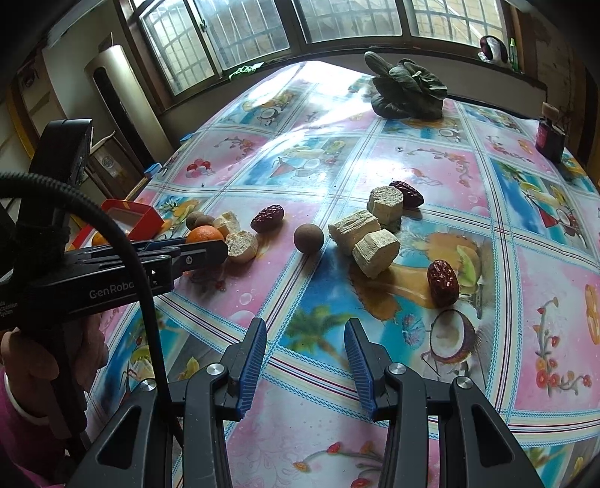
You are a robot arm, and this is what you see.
Has point <303, 336> got more than 0.2 meters of space between it and the camera? Yes or no? Answer: No
how far point <430, 434> from point <443, 296> Answer: 0.078 meters
is point <287, 309> more distant from the lens than point <172, 229>
Yes or no? Answer: No
Point <450, 215> and point <456, 252>: distance? Answer: 0.038 meters
Find the distance between point <456, 252> and the camera. Answer: 0.138 meters
Is point <443, 296> at a shallower depth than point <450, 215>? Yes or no? Answer: Yes
How far is point <430, 434> from where the picture was taken? Answer: 0.081 meters
